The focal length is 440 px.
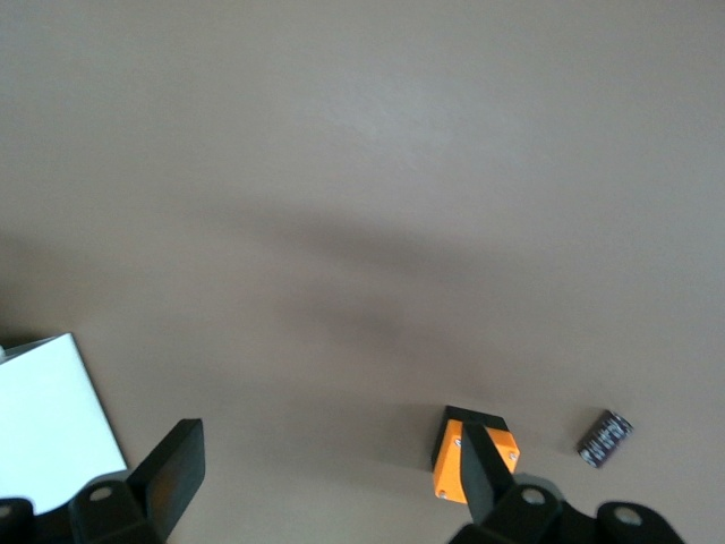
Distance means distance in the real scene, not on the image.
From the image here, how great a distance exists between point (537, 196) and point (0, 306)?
63.1 cm

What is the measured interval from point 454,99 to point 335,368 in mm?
321

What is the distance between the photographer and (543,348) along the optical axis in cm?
49.2

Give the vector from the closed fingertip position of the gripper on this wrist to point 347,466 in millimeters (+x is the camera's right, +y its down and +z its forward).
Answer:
(-12, 179, 378)

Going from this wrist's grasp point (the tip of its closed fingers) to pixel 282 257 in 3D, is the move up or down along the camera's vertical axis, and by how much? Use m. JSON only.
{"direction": "up", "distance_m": 0.077}

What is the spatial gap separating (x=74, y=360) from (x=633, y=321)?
2.117 ft

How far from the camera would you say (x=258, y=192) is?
470 millimetres

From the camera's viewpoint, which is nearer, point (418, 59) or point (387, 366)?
point (418, 59)

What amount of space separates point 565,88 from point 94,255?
1.765 feet

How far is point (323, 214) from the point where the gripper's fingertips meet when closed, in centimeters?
33.4

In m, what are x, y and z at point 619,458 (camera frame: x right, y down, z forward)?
(0.303, 0.220, 0.518)

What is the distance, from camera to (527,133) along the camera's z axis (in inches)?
17.37

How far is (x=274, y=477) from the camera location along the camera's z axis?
552 millimetres

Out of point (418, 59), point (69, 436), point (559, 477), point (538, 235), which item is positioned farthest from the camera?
point (559, 477)

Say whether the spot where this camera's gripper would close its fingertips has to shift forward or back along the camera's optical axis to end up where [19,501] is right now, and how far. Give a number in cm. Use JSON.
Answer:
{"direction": "back", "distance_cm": 4.3}

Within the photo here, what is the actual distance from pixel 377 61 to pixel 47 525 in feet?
1.429

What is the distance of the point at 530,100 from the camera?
434mm

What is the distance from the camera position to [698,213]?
449 mm

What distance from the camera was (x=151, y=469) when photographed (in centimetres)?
11.8

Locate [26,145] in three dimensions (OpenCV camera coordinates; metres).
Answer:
(-0.370, -0.140, 0.474)

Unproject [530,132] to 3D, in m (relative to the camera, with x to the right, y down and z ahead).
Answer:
(0.167, -0.143, 0.441)

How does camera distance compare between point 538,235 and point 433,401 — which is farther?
point 433,401

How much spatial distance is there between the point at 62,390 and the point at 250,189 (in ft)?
1.035

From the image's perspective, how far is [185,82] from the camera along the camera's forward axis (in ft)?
1.474

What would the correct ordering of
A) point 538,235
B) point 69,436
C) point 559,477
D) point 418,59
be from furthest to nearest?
point 559,477 > point 69,436 > point 538,235 > point 418,59

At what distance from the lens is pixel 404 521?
21.88 inches

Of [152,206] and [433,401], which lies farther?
[433,401]
